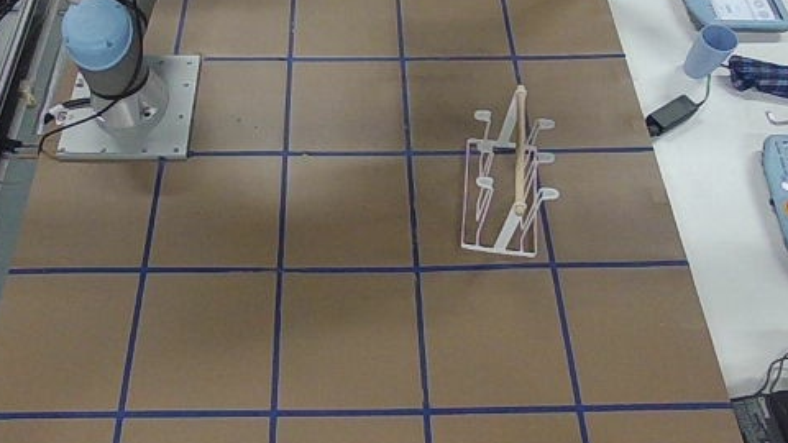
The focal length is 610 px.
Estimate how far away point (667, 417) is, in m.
0.935
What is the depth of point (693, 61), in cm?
132.4
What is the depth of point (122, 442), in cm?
92.6
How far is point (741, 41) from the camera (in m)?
1.411
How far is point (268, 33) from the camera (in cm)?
134.1
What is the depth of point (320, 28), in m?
1.341
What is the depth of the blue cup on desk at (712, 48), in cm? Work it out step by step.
Opposite edges: (699, 74), (725, 23)
Physical size ≈ 12.5 cm
Size in the image = √((725 - 699)² + (74 - 23)²) = 57 px
Depth = focal length × physical size / size in the image = 610 × 12.5 / 57 = 133.8 cm
